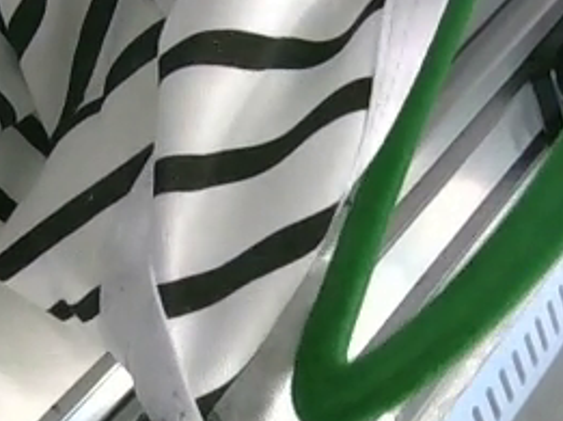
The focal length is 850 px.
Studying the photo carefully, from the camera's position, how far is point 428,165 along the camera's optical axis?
1.030 ft

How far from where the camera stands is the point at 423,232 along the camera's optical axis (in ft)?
1.024

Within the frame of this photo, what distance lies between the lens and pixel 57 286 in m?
0.159

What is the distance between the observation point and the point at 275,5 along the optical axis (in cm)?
13.1

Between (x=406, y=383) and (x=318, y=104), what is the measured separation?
0.046m

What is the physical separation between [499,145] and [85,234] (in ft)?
0.750

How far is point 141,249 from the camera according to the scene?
0.125m

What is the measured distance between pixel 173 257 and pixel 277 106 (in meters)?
0.029

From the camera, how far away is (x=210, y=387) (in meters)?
0.130

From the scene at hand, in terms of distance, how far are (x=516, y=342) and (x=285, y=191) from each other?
24.7cm

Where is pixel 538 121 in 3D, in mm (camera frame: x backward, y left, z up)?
(-367, -104, 35)

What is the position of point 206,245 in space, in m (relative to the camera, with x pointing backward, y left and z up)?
(-0.129, 0.012, -0.005)

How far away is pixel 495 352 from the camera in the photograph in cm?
34.5

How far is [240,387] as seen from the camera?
0.818 feet

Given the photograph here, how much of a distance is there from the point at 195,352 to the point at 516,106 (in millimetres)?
257

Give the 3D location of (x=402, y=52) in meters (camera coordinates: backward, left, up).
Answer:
(-0.149, -0.020, 0.026)

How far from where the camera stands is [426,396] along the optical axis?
0.313 meters
